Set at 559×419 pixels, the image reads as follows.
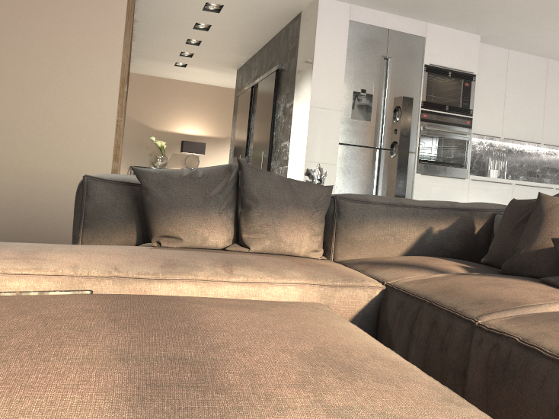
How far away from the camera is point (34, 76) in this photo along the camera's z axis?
16.4 ft

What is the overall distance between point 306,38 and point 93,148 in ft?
7.96

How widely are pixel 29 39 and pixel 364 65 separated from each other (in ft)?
9.56

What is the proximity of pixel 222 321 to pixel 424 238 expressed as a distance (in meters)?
2.00

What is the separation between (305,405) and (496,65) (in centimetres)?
703

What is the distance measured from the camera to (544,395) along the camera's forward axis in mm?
1366

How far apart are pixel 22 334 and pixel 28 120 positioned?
13.9ft

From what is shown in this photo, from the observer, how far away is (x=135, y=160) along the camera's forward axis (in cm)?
1227

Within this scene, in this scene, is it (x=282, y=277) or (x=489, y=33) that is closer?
(x=282, y=277)

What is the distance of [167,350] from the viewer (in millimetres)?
1056

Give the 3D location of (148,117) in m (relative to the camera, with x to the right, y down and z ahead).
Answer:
(-2.29, -1.64, 12.31)

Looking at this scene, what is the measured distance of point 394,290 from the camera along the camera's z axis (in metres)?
2.29

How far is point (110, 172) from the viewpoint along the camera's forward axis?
5.15 m

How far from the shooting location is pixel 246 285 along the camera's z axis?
226 cm

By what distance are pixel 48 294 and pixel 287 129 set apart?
5548 mm

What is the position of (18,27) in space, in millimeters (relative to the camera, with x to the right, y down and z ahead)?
(-1820, -1287, 4972)

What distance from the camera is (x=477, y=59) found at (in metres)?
6.84

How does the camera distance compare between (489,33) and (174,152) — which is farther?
(174,152)

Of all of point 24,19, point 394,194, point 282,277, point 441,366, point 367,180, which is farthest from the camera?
point 367,180

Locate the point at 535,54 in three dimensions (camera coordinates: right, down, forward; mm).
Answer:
(2959, -1800, 7402)

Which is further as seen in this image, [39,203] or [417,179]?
[417,179]

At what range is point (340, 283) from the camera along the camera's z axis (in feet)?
7.66

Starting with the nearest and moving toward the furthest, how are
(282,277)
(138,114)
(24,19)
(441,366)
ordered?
(441,366), (282,277), (24,19), (138,114)
